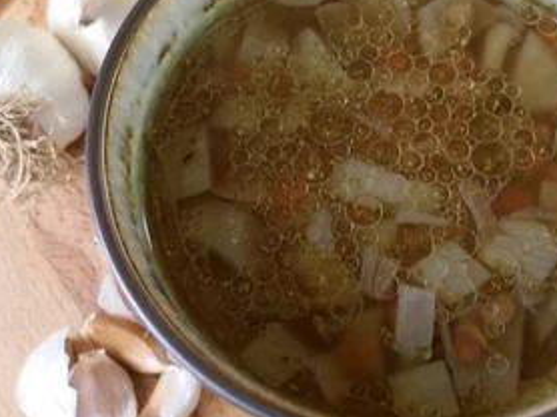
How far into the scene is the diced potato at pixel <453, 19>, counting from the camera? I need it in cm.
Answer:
approximately 44.0 centimetres
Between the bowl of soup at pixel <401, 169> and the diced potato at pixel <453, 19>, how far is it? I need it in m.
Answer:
approximately 0.043 metres
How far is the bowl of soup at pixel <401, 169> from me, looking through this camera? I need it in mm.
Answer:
approximately 427 millimetres
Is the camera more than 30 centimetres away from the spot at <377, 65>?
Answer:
yep
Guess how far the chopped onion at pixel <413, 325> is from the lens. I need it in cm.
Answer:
approximately 41.1 centimetres
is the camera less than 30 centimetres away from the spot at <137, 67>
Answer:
nope
